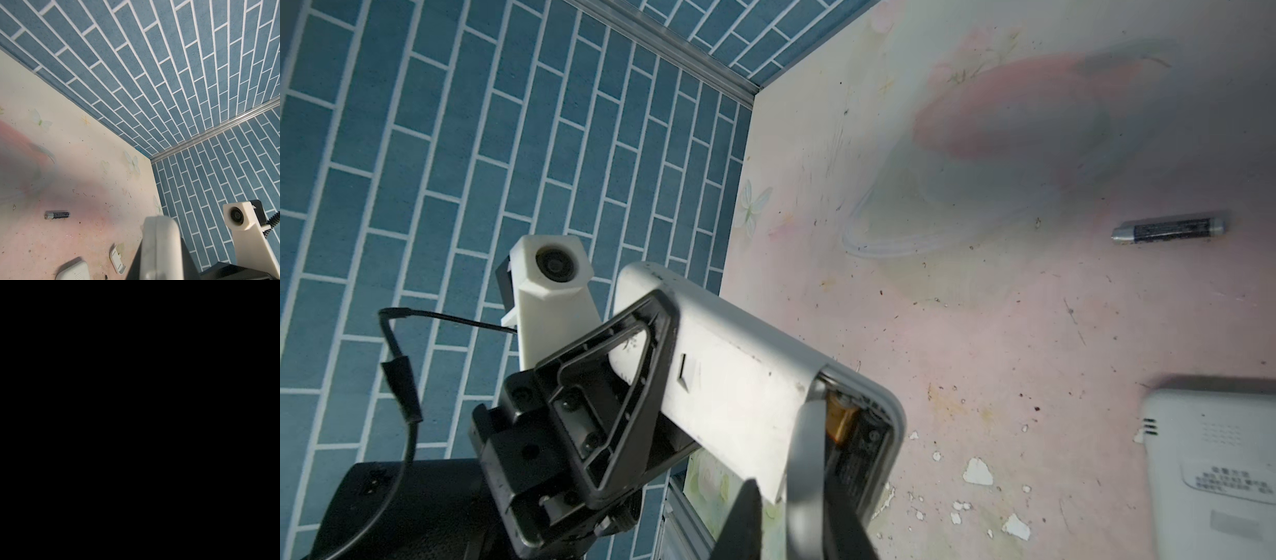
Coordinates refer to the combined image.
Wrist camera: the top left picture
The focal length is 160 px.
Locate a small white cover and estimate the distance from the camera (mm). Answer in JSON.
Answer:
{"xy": [117, 263], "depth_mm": 358}

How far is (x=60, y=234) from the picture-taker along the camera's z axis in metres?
0.286

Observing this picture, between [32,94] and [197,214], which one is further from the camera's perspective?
[197,214]

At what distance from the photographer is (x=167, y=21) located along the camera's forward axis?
0.381m

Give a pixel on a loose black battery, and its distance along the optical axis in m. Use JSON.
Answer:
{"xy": [56, 215], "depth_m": 0.290}

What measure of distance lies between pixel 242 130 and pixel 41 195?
828mm

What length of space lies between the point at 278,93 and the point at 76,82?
2.750 ft

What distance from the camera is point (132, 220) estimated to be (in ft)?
1.584

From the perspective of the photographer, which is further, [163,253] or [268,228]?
[268,228]

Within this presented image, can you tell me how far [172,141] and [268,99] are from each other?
0.497 metres

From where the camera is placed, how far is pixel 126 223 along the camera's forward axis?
0.453 meters

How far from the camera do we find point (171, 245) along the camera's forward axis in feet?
0.210

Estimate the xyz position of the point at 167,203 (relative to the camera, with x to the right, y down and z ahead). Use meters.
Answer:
(0.148, 0.317, 0.794)

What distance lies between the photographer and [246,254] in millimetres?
156

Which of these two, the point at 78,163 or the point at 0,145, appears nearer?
the point at 0,145

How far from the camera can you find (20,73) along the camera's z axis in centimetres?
37.0

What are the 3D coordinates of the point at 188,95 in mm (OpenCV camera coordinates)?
(183, -151, 576)

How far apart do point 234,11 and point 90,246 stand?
59.9 cm

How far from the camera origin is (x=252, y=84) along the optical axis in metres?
0.587
